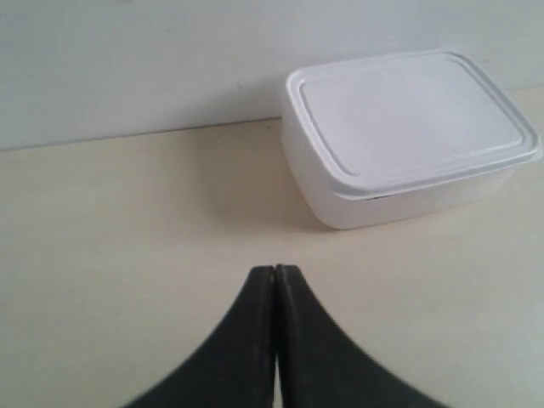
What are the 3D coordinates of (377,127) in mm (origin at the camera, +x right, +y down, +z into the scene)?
(81, -43, 317)

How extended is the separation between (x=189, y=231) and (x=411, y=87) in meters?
0.216

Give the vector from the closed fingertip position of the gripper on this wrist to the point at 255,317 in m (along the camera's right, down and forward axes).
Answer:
(-0.005, -0.004, -0.033)

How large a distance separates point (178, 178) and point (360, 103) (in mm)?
160

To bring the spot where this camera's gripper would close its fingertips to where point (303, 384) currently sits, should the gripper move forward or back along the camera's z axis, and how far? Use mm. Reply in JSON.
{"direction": "back", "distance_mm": 56}

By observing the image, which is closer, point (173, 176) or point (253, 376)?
point (253, 376)

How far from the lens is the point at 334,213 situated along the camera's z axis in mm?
310

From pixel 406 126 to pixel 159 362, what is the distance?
0.240 metres

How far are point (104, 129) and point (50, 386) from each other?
0.195m

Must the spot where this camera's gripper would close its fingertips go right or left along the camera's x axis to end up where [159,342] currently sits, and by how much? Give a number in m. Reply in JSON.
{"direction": "left", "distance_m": 0.073}

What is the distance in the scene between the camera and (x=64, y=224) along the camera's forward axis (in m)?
0.312

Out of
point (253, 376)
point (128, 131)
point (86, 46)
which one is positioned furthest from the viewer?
point (128, 131)

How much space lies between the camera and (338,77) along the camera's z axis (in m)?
0.348

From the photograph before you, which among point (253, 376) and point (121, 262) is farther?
point (121, 262)

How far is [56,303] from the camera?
0.278 meters

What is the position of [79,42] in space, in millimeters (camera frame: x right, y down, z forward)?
(-126, -94, 279)

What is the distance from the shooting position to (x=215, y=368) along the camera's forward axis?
0.225 feet

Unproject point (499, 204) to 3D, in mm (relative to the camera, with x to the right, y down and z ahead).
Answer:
(199, 17, 368)

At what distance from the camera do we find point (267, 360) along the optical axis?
72 mm

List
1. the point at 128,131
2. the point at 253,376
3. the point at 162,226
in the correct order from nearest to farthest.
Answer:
the point at 253,376
the point at 162,226
the point at 128,131

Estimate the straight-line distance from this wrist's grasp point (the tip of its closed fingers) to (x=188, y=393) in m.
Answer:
0.060

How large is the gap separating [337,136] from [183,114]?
0.454 feet

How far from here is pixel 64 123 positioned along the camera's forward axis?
33.6 cm

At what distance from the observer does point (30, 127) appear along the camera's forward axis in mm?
332

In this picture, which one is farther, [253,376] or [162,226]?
[162,226]

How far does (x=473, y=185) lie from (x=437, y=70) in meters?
0.108

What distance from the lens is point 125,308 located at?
11.05 inches
